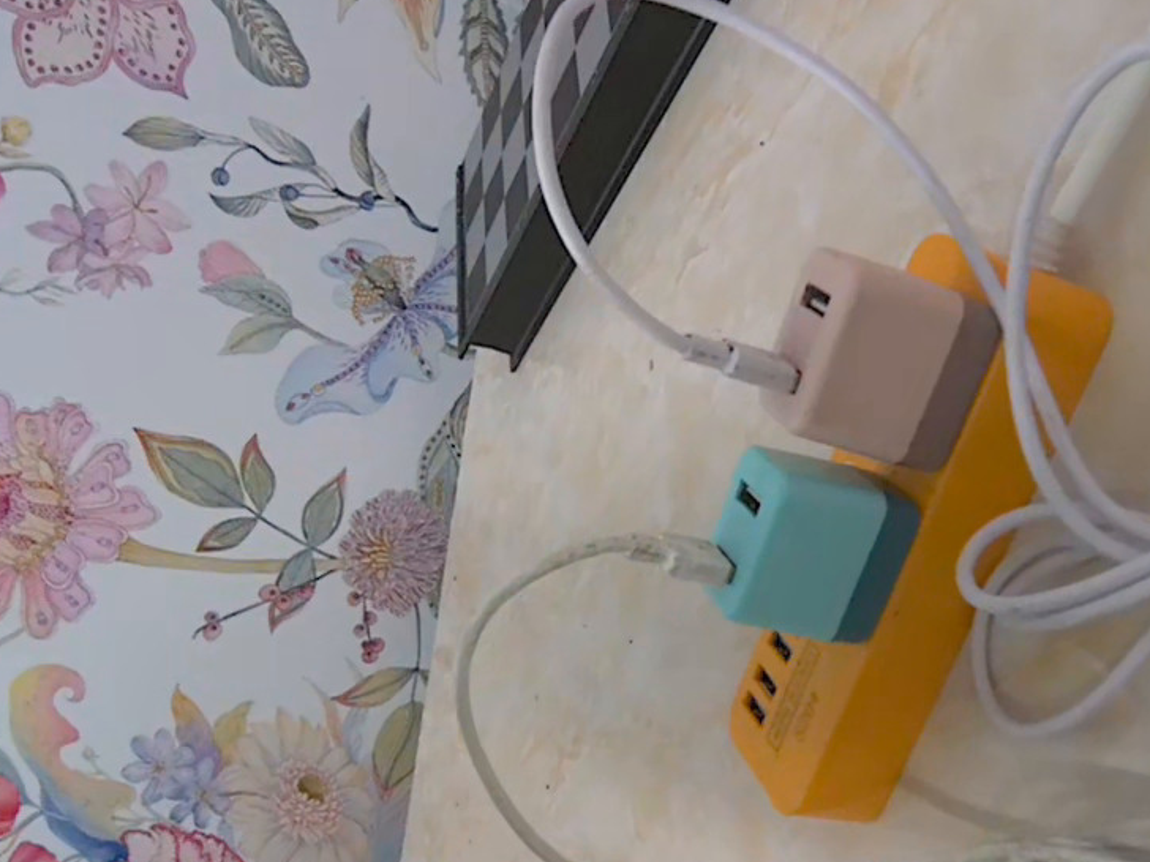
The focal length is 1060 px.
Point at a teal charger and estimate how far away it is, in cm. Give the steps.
Location: (814, 532)
Edges: (719, 520), (896, 580)
Span in the image = √((896 − 719)² + (580 − 520)²) = 187 px
True span ≈ 4.9 cm
Depth = focal length × true span ÷ span in the image = 1060 × 4.9 ÷ 187 = 27.8 cm
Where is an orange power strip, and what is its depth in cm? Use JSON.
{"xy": [834, 709], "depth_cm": 29.9}
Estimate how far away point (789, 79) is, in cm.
42.8
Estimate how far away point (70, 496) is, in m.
0.735
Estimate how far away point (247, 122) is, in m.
0.771
